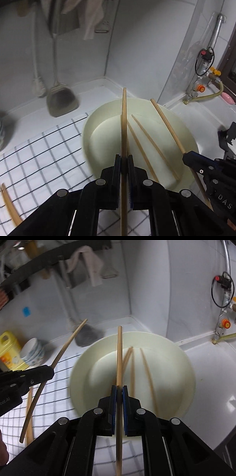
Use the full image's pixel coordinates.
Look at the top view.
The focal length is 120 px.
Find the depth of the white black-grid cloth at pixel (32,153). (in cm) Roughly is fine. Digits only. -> 25
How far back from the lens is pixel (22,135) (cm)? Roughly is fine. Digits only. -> 29
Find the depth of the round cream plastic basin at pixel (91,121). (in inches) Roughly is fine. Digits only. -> 11
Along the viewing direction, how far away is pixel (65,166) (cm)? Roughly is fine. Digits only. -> 26
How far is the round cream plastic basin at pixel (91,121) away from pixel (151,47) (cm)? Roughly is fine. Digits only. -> 27
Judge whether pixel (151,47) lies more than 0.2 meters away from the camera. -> yes
